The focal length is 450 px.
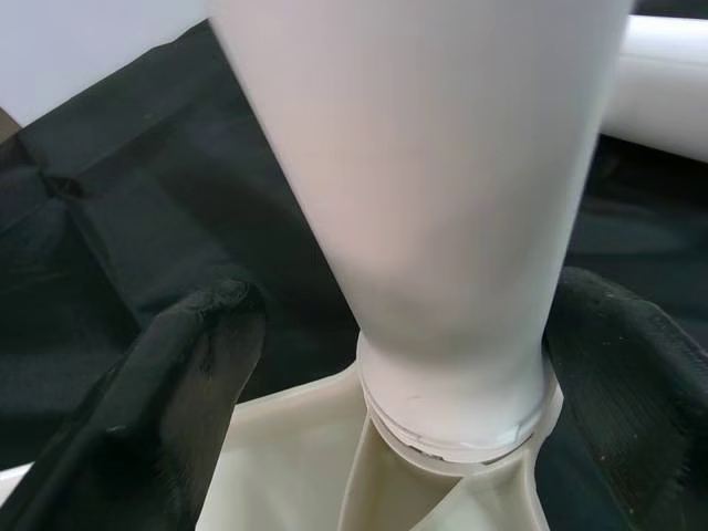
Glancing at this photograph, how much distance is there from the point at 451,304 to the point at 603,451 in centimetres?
3.9

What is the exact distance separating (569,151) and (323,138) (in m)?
0.03

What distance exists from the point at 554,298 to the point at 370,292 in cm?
3.8

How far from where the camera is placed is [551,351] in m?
0.09

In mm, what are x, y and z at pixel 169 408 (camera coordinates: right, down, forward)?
(-25, 19, 61)

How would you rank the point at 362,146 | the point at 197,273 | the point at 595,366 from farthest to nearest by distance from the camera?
the point at 197,273
the point at 595,366
the point at 362,146

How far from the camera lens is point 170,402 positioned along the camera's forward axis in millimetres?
61

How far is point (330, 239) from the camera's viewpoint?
6.4 cm

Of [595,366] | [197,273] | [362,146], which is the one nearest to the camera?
[362,146]

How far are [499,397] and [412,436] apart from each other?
0.02m

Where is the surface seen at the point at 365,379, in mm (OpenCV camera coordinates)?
(2, 26, 103)

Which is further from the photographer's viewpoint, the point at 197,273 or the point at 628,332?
the point at 197,273

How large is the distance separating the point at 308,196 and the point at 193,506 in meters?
0.05

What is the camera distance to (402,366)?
3.36 inches

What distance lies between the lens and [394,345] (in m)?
0.08

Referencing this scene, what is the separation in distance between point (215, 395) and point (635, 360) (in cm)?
6.5

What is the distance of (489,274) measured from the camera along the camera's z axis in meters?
0.06

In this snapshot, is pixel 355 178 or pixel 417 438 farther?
pixel 417 438

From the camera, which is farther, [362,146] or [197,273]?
[197,273]

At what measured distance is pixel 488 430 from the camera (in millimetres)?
91

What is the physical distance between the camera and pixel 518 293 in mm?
67

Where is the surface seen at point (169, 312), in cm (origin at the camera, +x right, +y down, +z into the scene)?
(-3.1, 0.8, 7.6)

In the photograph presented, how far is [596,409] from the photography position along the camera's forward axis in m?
0.08
